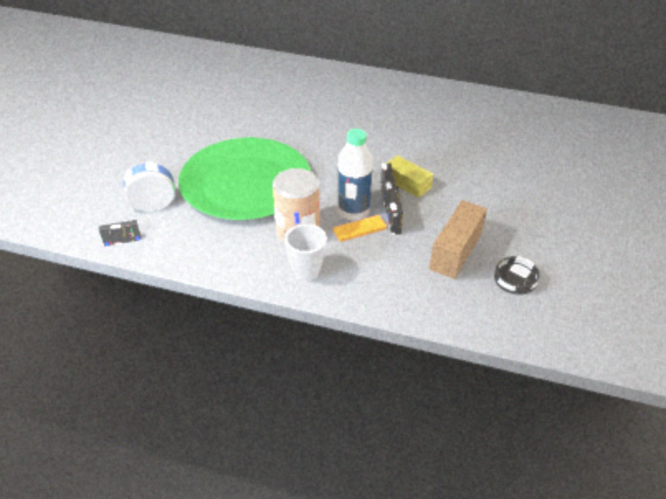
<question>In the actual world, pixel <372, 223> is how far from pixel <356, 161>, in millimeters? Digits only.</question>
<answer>120</answer>
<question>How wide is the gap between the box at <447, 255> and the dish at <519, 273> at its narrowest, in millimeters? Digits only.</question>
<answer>50</answer>
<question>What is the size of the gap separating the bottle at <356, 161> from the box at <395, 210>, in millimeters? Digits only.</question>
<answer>28</answer>
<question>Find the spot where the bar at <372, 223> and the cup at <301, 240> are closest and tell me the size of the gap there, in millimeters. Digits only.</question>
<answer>66</answer>
